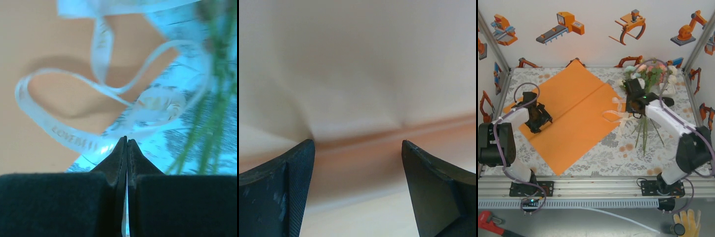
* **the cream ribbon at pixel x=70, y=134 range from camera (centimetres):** 26.8
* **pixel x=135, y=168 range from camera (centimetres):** 8.7
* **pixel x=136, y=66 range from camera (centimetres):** 23.9
